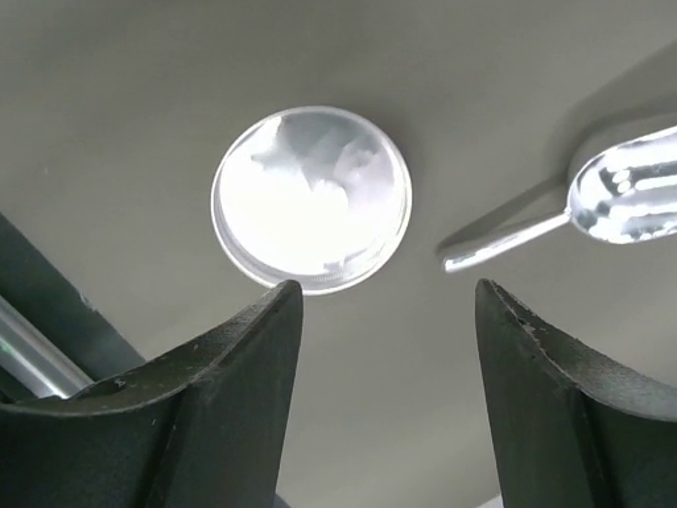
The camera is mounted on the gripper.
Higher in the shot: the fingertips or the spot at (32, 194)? The spot at (32, 194)
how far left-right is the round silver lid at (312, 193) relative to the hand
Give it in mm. Left by 36 millimetres
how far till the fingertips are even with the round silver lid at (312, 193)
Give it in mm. 81 millimetres
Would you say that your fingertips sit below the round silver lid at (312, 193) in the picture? Yes
